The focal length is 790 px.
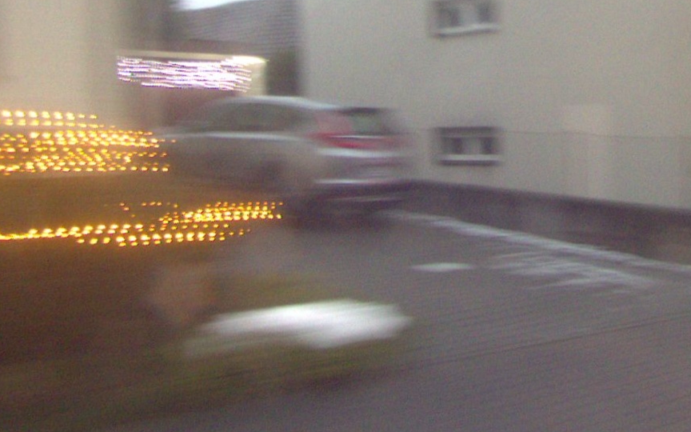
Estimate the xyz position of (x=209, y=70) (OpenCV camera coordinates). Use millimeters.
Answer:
(-2484, -2615, 15043)

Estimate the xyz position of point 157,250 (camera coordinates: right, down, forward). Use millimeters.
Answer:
(-937, 158, 4202)

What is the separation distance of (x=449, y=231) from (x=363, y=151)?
150cm

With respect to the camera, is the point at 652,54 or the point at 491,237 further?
the point at 652,54

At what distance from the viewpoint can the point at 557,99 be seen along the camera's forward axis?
15.6 meters

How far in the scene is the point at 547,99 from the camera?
51.8ft

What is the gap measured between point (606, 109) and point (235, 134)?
7562 mm

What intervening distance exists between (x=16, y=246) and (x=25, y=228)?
0.25 meters

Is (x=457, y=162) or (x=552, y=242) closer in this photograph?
(x=552, y=242)

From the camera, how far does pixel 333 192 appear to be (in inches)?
389

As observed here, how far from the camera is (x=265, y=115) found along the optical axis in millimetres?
11168

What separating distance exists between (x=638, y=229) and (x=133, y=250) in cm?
673

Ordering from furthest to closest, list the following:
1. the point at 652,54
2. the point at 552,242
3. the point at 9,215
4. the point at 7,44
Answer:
1. the point at 652,54
2. the point at 552,242
3. the point at 7,44
4. the point at 9,215

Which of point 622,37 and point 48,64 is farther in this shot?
point 622,37

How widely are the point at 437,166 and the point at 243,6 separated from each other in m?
30.9

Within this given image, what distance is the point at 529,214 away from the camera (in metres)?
10.5

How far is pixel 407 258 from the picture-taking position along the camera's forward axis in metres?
8.34

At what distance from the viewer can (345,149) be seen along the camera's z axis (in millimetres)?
10010

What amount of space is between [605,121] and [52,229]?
12.8 meters

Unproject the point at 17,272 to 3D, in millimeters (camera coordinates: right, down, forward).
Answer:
(-1578, 253, 4139)

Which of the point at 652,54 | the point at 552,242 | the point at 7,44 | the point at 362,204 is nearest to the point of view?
the point at 7,44

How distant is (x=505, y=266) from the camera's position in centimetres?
796

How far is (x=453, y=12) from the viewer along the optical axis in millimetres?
18226
